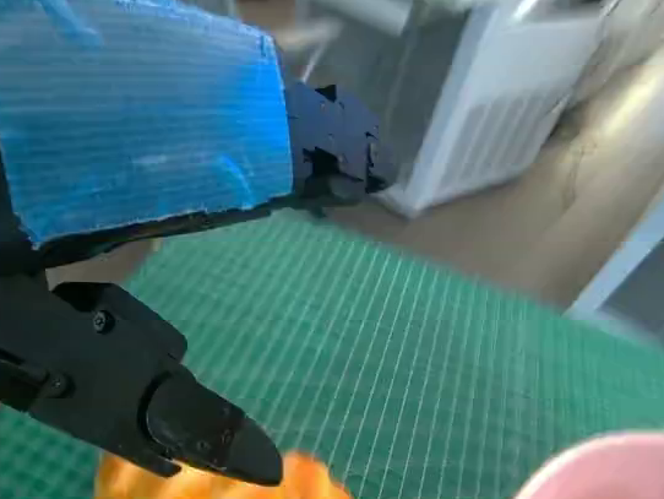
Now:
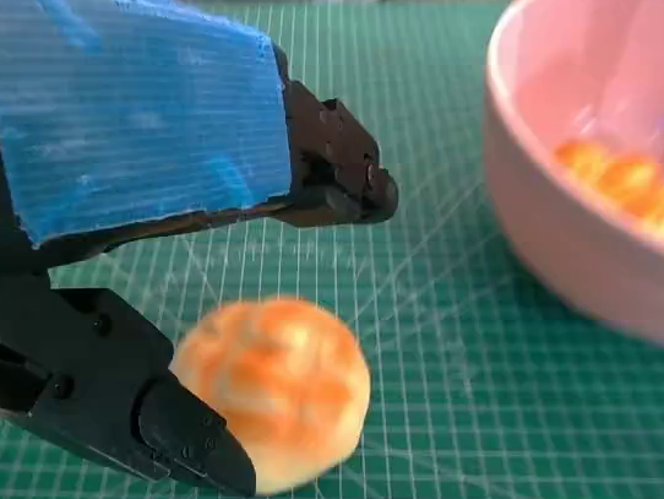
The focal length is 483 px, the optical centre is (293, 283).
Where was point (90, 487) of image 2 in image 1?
out of view
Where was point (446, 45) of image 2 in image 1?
[488, 351]
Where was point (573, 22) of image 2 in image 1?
[622, 475]
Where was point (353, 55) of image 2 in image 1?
[382, 325]
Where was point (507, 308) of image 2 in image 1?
out of view
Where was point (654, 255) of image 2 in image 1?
out of view
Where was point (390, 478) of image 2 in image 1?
out of view
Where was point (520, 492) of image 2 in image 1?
out of view
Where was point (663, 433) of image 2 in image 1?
out of view
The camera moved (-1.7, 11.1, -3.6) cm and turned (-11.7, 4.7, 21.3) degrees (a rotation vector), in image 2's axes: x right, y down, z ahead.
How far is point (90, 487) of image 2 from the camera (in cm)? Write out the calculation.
Match in image 1: out of view, so can't triangulate
Depth ≈ 19.0 cm
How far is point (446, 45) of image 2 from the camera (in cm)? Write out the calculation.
Match in image 1: (488, 351)
Lens distortion: small
With the camera's turn undone = (488, 351) rotated by (11.7, -4.7, -21.3) degrees = (438, 187)
Parallax in y = 187 − 45 = 142 px
Pixels from centre = 187 − 283 = -96 px
Depth = (focal length × move down − pixels from centre × move ahead) ÷ parallax = (483 × 11.1 − (-96) × (-3.6)) ÷ 142 = (5361.3 − 345.6) ÷ 142 = 5015.7 ÷ 142 = 35.3 cm
